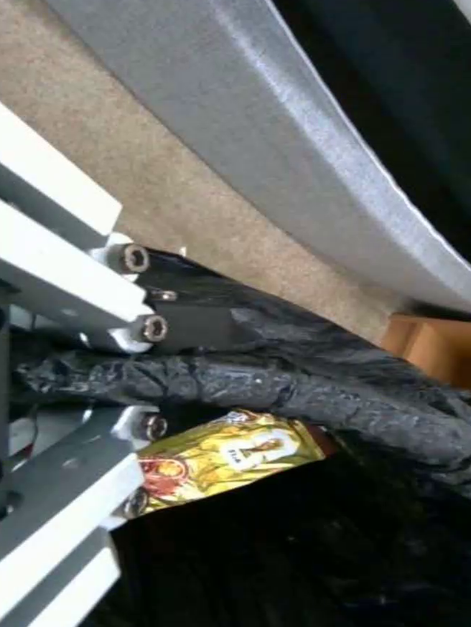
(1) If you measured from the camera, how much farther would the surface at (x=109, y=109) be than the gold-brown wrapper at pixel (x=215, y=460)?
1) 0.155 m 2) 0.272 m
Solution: 2) 0.272 m
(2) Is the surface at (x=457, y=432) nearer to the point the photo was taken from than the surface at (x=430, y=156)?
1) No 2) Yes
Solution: 2) Yes
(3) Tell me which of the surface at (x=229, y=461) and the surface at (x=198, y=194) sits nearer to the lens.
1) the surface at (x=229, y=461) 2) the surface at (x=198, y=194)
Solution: 1) the surface at (x=229, y=461)
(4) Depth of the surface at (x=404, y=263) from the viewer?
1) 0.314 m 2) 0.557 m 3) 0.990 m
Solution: 2) 0.557 m
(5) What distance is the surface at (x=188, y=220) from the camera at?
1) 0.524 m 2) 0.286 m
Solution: 1) 0.524 m
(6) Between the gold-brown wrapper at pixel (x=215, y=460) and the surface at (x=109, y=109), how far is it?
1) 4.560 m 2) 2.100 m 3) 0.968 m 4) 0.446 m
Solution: 4) 0.446 m
